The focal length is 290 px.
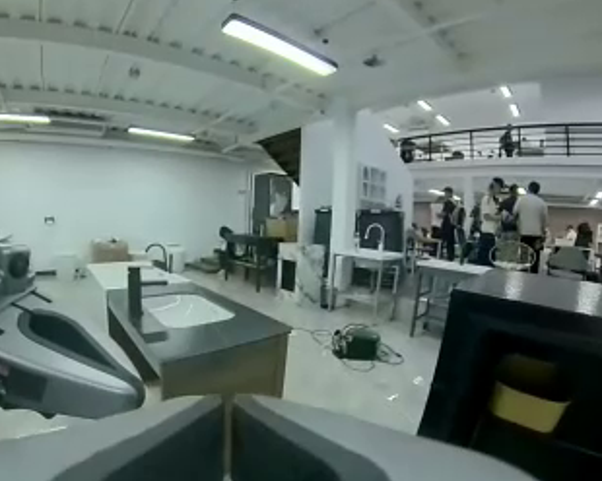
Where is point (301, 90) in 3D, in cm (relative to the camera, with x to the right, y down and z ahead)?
(7.3, -205.0, 381.9)

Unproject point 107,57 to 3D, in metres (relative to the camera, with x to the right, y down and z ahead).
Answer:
(-2.005, -2.065, 2.453)

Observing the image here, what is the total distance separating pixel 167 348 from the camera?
30.40 inches

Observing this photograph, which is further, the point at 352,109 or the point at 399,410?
the point at 352,109

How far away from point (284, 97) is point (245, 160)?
2.507m

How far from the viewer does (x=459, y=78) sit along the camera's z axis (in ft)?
10.536

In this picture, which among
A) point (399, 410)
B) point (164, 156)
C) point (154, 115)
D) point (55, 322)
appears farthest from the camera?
point (164, 156)

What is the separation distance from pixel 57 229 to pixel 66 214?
0.318 metres

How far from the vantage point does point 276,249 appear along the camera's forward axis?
15.901 feet

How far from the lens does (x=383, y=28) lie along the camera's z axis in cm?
245.8

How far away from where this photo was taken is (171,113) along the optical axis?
13.474 feet

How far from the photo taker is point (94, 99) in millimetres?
3229

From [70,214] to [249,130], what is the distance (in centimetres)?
349.6

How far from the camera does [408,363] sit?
8.166 ft

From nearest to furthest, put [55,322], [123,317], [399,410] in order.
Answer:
[55,322], [123,317], [399,410]

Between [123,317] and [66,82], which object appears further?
[66,82]

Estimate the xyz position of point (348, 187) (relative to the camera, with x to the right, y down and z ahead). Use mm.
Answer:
(644, -707, 3966)

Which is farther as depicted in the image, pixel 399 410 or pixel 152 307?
pixel 399 410

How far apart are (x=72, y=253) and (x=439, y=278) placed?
5.376m

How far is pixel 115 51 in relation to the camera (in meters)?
2.137

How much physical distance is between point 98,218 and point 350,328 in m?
4.416

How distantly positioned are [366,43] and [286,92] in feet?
4.183

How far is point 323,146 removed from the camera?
14.906 ft
